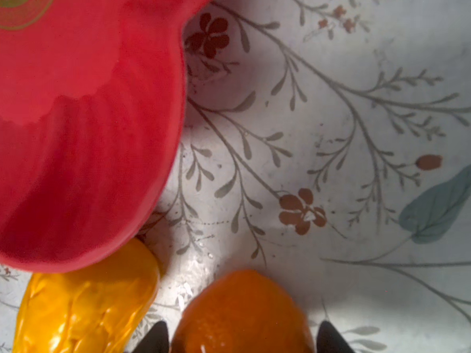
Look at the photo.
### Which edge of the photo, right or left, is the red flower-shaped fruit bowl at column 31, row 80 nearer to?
Left

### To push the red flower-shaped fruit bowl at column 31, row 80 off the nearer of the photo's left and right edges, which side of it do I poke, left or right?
Right

